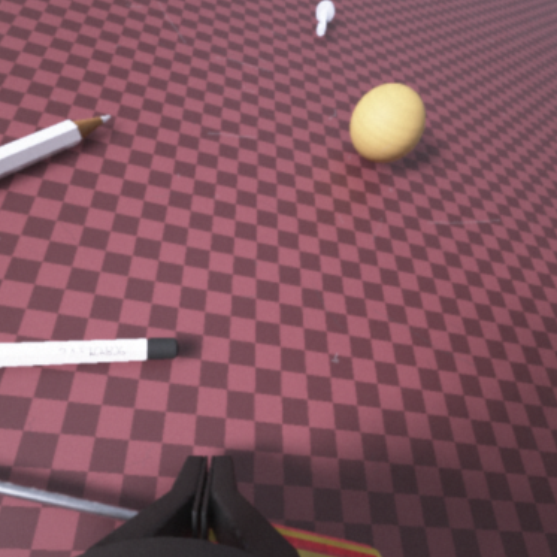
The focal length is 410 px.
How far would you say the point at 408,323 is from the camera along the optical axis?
20.6 cm

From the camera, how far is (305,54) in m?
0.329

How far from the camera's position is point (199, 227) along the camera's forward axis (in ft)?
0.644

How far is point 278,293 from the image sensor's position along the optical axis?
18.9cm

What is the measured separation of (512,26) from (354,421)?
1.821 feet

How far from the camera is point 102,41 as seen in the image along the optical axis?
0.839 feet

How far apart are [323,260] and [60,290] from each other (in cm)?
12.3

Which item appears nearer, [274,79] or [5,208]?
[5,208]

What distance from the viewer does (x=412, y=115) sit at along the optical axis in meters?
0.245

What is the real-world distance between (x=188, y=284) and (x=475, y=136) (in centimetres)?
27.6

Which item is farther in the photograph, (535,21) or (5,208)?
(535,21)

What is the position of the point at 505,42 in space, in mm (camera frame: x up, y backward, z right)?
(247, -490, 239)

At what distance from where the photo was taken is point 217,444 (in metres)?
0.140

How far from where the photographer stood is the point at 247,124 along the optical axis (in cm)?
25.6

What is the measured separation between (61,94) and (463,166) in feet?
0.857

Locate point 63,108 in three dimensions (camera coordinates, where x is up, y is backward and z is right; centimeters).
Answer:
(8.6, -21.2, -11.1)
